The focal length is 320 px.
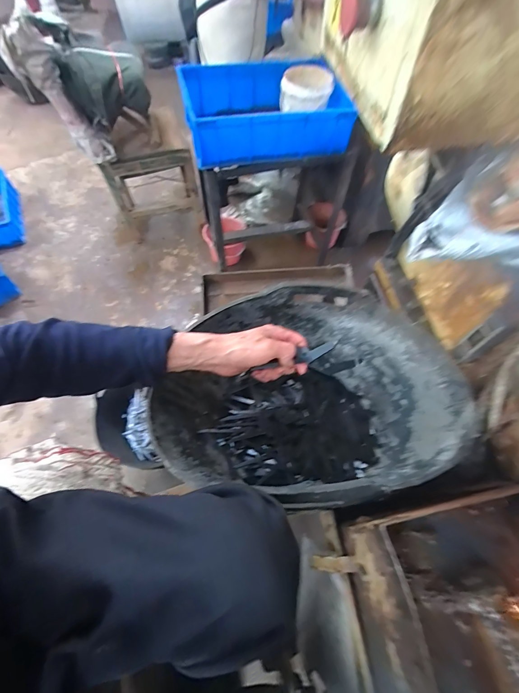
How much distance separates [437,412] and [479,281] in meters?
0.21

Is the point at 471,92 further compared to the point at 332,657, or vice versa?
the point at 332,657

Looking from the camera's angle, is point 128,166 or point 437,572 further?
point 128,166

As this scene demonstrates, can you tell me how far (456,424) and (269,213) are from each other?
183.6 centimetres

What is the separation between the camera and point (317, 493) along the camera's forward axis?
0.34m

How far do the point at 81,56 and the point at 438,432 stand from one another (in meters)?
1.66

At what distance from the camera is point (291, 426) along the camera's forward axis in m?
0.56

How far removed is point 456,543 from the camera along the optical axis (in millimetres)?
459

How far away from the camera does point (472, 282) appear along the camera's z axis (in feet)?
1.67

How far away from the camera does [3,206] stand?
2.07m

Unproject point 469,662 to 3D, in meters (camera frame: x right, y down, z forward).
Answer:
(0.263, 0.395, 0.396)

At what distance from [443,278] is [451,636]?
1.762ft

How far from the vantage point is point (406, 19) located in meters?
0.26

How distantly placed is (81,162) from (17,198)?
495 millimetres

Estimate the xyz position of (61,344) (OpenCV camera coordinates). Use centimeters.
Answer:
(-21.4, -0.2, 34.2)

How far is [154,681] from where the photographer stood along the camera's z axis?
1.746 ft

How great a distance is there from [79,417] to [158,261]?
2.959 feet

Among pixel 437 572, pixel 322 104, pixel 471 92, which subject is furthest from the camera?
pixel 322 104

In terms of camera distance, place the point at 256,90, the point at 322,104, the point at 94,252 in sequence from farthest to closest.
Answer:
the point at 94,252
the point at 256,90
the point at 322,104

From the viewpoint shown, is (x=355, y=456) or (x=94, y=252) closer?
(x=355, y=456)

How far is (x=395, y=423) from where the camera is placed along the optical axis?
1.830 feet

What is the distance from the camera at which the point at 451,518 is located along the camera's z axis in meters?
0.48

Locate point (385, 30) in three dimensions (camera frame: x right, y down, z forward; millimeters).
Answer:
(117, -294, 294)
